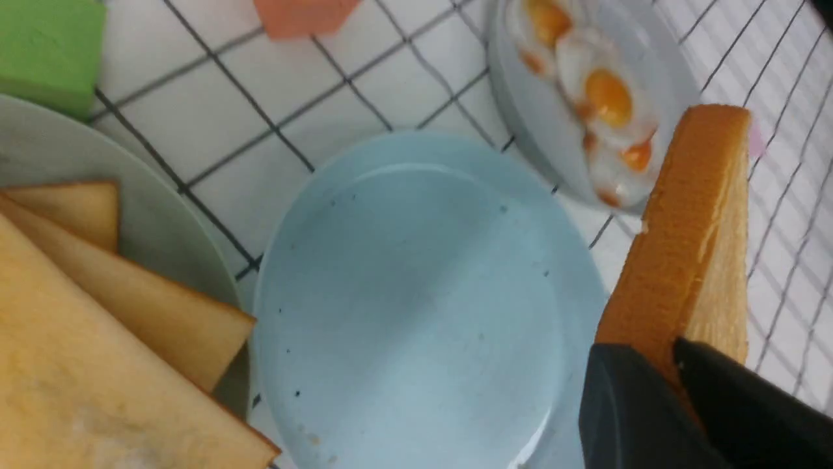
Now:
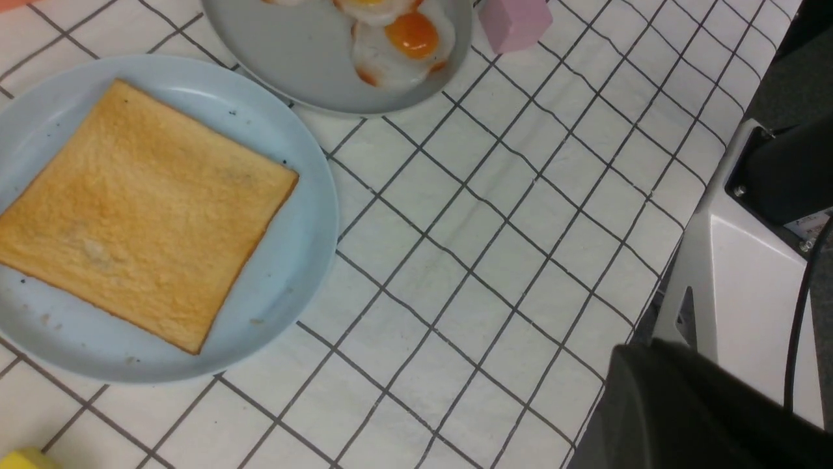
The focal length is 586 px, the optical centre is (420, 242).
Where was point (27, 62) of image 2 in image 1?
[310, 104]
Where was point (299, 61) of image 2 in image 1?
[554, 155]
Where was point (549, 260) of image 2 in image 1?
hidden
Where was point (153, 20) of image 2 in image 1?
[430, 82]
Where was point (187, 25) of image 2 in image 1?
[462, 92]
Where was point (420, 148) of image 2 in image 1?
hidden
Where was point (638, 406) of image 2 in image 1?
on the gripper
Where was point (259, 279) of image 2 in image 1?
[524, 408]
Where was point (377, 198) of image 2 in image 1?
hidden
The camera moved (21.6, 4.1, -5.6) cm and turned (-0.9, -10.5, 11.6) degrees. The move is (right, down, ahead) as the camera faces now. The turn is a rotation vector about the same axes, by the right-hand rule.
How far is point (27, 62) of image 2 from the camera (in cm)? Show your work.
In image 1: (310, 104)
Lens distortion: small
Corrected for the turn = (310, 104) rotated by (0.9, 10.5, -11.6) degrees = (392, 111)
Parallax in x = 392 − 27 = 365 px
Pixels from centre = 392 − 420 = -28 px
Depth = (focal length × move right − pixels from centre × move ahead) ÷ parallax = (586 × 21.6 − (-28) × (-5.6)) ÷ 365 = (12657.6 − 156.8) ÷ 365 = 12500.8 ÷ 365 = 34.2 cm
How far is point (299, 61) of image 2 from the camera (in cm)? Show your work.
In image 1: (554, 155)
Lens distortion: small
Corrected for the turn = (554, 155) rotated by (0.9, 10.5, -11.6) degrees = (650, 102)
Parallax in x = 650 − 299 = 351 px
Pixels from centre = 650 − 420 = 230 px
Depth = (focal length × move right − pixels from centre × move ahead) ÷ parallax = (586 × 21.6 − 230 × (-5.6)) ÷ 351 = (12657.6 − (-1288)) ÷ 351 = 13945.6 ÷ 351 = 39.7 cm
